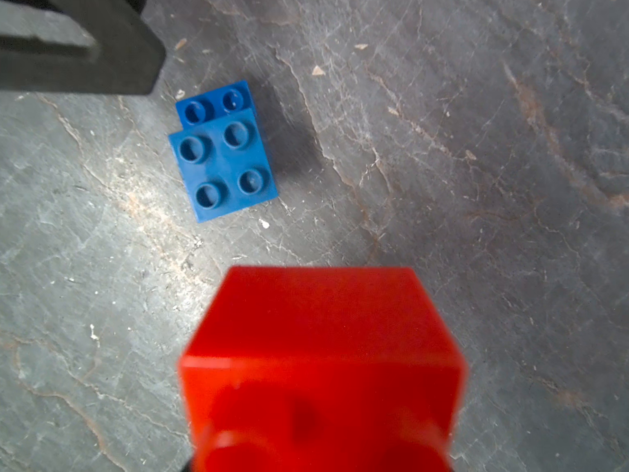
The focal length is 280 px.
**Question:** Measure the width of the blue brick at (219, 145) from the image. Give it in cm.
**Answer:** 3

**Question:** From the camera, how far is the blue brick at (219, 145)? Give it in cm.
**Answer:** 10

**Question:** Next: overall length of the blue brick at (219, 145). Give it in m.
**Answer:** 0.05

